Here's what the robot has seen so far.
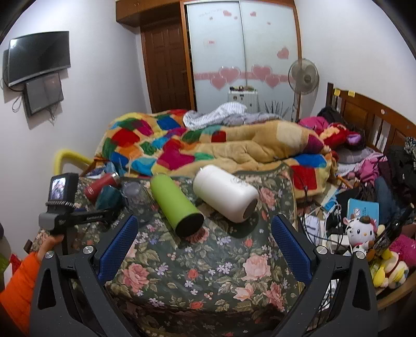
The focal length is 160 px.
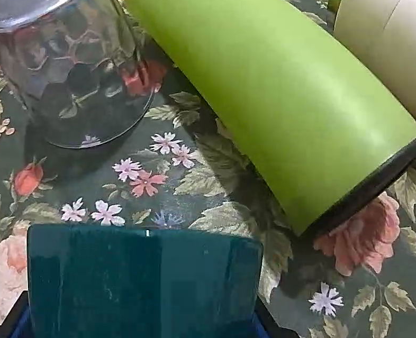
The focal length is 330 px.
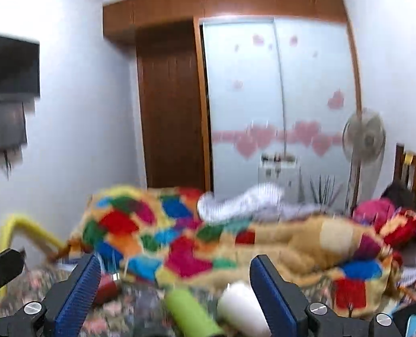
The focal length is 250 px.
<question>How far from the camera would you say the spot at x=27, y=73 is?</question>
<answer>That's 1220 millimeters.</answer>
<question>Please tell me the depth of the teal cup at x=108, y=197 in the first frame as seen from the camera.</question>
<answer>347 millimeters.</answer>
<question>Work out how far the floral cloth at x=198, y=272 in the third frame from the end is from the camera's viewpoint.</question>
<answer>About 251 millimeters.</answer>
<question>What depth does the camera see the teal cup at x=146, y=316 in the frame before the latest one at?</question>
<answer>The camera is 69 millimeters from the teal cup at x=146, y=316 in the frame before the latest one.</answer>
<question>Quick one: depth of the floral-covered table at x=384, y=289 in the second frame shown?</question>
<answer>Roughly 129 millimeters from the viewpoint.</answer>
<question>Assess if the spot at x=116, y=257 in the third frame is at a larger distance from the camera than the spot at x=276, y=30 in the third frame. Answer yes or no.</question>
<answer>No</answer>
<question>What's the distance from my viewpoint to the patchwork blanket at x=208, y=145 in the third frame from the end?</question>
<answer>781 millimeters or so.</answer>
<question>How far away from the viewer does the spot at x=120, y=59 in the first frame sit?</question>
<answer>Depth: 1712 millimeters.</answer>
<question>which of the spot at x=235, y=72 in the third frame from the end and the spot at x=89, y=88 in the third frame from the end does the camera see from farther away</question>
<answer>It would be the spot at x=235, y=72 in the third frame from the end.</answer>
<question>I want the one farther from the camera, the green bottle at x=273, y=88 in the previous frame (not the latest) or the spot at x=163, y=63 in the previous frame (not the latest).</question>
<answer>The spot at x=163, y=63 in the previous frame (not the latest) is the farther one.</answer>
